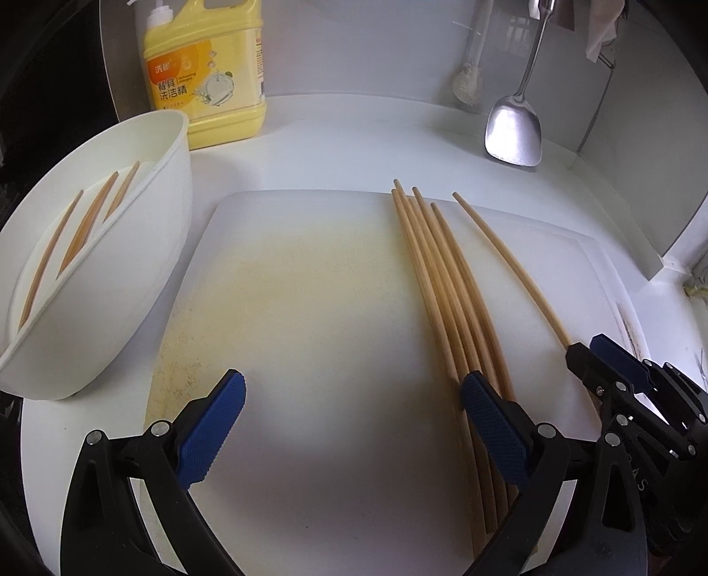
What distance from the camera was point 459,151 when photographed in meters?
0.293

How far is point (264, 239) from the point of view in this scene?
0.541 ft

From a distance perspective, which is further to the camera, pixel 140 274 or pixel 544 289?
pixel 544 289

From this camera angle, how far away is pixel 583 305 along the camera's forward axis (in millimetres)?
159

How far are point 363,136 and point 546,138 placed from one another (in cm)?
33.5

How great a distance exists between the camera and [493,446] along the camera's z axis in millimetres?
76

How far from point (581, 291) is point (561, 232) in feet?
0.249

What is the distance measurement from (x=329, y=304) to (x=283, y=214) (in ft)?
0.264

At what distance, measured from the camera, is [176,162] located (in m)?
0.121

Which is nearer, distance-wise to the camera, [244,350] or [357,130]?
[244,350]

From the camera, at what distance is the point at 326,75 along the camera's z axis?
10.56 inches

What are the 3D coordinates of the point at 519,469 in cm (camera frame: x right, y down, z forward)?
(4.8, 5.1, 5.7)

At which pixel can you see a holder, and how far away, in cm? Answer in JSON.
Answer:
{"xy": [133, 266], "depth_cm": 10.3}

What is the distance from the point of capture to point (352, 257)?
0.528ft

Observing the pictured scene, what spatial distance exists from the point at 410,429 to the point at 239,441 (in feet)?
0.251

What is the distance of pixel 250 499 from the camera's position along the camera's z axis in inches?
3.39

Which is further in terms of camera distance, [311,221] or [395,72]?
[395,72]

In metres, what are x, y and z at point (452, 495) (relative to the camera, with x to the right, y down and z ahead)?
(0.044, 0.089, 0.091)
